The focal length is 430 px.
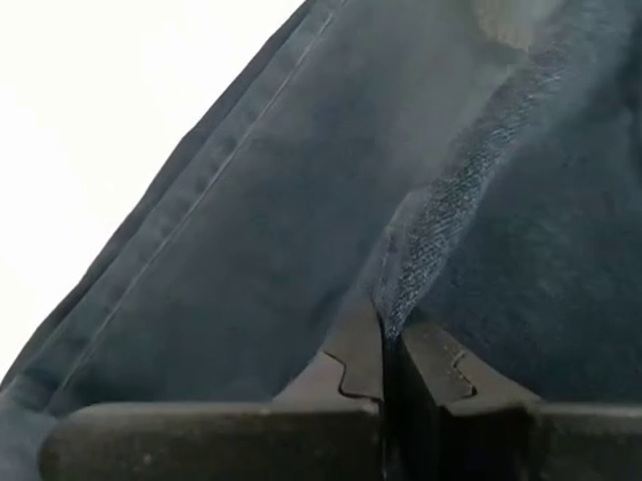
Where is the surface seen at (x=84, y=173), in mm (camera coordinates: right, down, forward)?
(-164, -47, 306)

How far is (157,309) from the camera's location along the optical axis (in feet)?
0.93

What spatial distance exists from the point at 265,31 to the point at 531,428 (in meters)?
0.39

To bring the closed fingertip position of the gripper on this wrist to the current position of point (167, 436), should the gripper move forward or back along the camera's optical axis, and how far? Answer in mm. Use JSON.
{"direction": "back", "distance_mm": 73}

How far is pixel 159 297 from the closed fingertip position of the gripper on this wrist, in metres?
0.21

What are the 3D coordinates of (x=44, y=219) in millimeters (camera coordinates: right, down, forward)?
(-184, -14, 294)

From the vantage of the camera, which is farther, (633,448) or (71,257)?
(71,257)

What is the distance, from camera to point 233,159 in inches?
12.74

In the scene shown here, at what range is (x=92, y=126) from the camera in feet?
1.02

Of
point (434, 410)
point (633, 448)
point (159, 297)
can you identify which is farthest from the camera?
point (159, 297)

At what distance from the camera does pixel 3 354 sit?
0.28m

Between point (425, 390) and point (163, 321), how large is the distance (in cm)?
24.8

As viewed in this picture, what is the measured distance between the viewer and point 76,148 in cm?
30.7

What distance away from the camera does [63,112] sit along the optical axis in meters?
0.31

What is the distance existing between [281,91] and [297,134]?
38mm

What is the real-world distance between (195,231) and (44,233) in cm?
9.8

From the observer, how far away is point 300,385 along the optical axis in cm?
6.3

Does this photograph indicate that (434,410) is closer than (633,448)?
No

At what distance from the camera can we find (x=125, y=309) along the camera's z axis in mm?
277

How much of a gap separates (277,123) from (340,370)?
296 mm

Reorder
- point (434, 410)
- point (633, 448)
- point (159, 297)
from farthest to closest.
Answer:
point (159, 297), point (434, 410), point (633, 448)

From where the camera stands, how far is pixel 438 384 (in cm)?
6.3

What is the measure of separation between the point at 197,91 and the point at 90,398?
0.23 m

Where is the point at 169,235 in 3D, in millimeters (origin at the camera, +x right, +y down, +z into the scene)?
(-104, -3, 300)

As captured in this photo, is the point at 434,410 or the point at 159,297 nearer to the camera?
the point at 434,410

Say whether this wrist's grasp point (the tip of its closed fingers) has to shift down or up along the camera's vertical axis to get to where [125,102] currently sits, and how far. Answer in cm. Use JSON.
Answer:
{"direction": "up", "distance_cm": 12.1}

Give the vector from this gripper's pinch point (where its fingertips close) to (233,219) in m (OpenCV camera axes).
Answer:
(-0.077, -0.034, 0.205)
